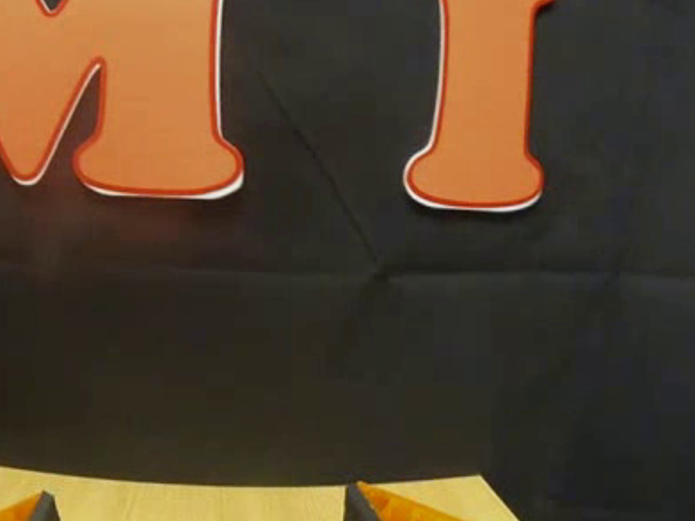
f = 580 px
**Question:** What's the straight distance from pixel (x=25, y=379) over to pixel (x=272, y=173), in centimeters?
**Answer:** 34.4 cm

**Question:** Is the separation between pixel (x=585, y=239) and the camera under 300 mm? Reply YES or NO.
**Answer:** NO

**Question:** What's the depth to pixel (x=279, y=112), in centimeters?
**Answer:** 47.3 cm

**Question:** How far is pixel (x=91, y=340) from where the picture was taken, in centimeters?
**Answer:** 50.0 cm

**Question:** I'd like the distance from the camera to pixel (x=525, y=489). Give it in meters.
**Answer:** 0.715 m

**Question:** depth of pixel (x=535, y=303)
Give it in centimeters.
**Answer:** 60.7 cm

